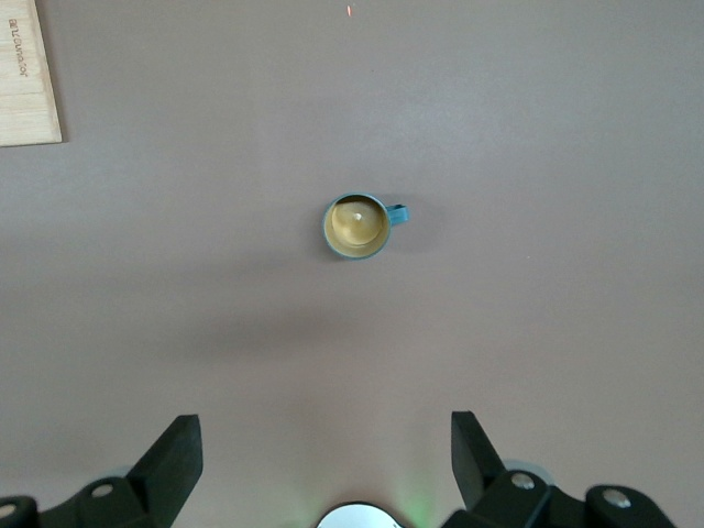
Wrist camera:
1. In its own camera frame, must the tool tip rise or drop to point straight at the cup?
up
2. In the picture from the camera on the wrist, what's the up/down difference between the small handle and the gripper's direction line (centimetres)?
up 8.0
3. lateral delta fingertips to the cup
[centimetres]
right 2.0
